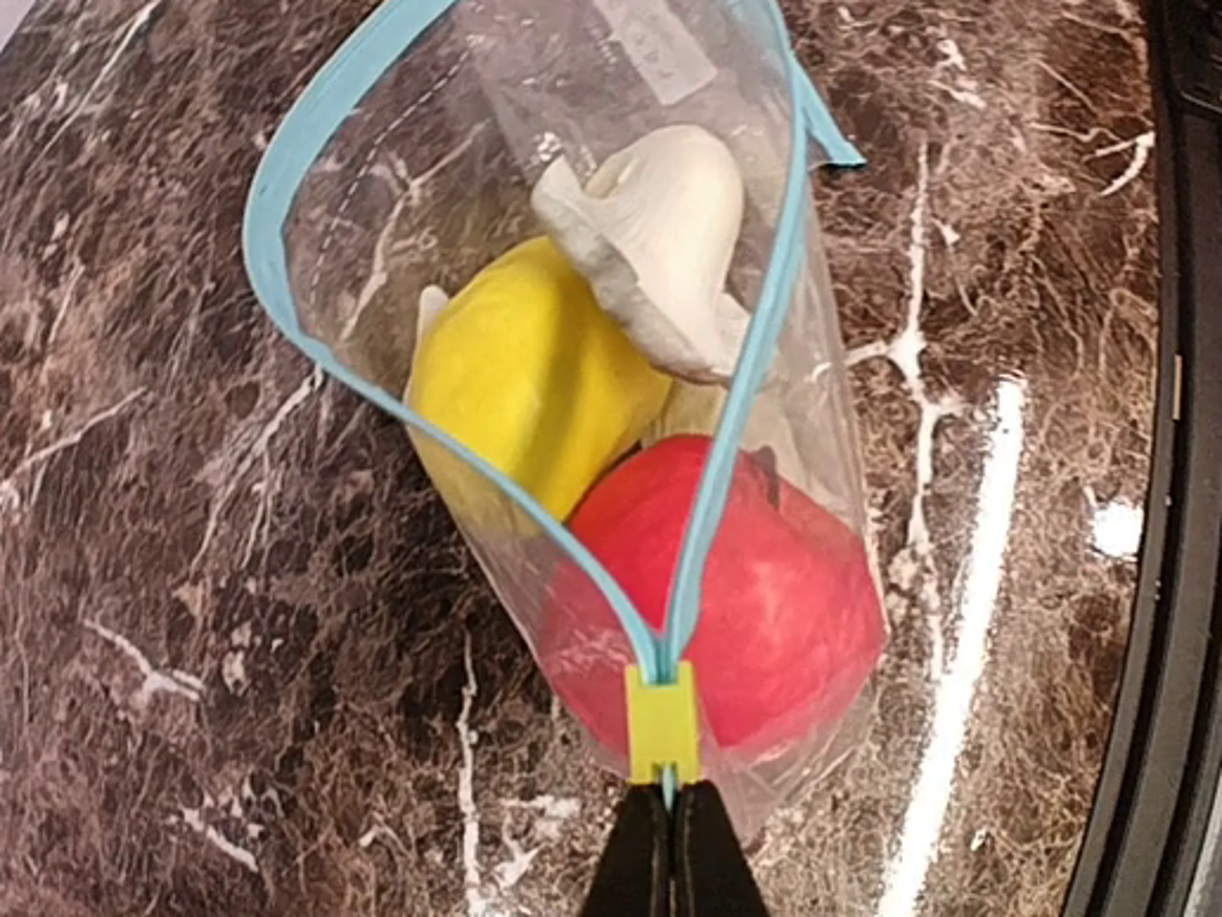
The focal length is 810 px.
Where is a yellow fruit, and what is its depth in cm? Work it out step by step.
Position in the image: (524, 370)
Edge pixels: (456, 300), (615, 459)
Size in the image = √((615 - 456)² + (459 - 300)²) = 225 px
Real size ≈ 5.1 cm
Depth = focal length × real size / size in the image = 810 × 5.1 / 225 = 18.4 cm
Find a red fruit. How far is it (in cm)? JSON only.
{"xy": [787, 640], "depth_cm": 15.1}
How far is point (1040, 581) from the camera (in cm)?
27.4
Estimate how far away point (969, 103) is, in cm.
34.2
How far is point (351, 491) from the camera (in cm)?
29.5
